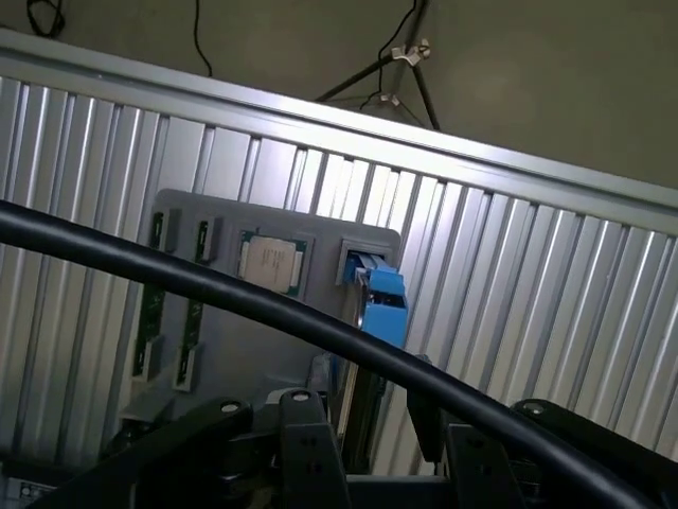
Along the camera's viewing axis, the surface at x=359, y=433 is 0.204 meters out.
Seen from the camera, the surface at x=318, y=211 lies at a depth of 0.349 meters.
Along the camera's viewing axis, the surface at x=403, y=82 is 1.097 meters out.
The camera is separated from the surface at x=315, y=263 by 0.344 meters.
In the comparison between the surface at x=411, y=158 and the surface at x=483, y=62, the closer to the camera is the surface at x=411, y=158.
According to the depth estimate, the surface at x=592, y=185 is 0.346 meters from the camera.
